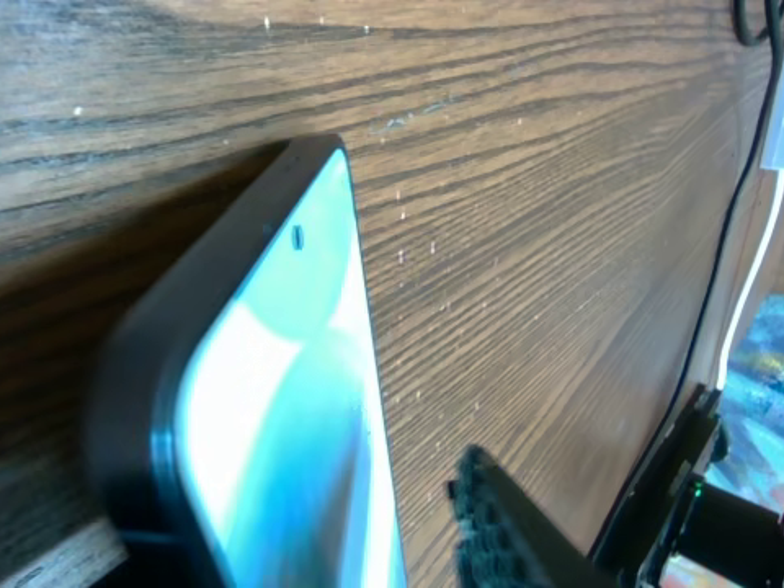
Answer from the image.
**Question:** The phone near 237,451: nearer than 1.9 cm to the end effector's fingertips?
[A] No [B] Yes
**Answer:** A

